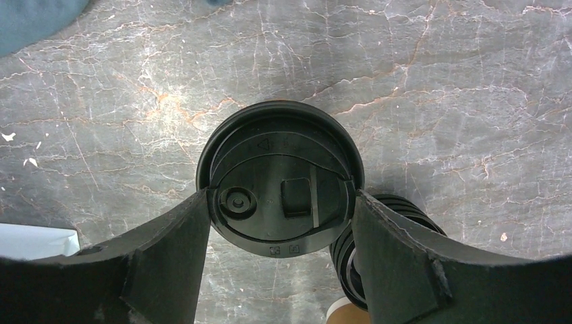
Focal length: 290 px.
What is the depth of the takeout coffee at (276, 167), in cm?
14.8
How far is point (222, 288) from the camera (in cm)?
30.2
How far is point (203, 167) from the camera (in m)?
0.147
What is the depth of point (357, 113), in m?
0.233
